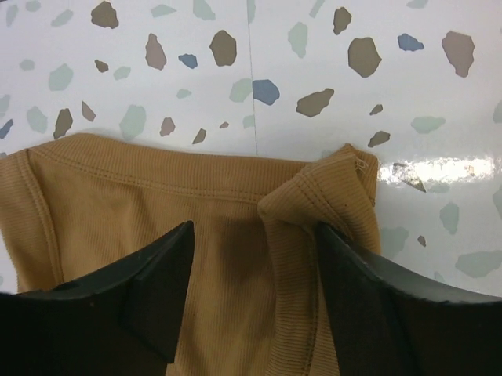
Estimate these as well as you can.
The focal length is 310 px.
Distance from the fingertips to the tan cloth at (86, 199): 10.8cm.
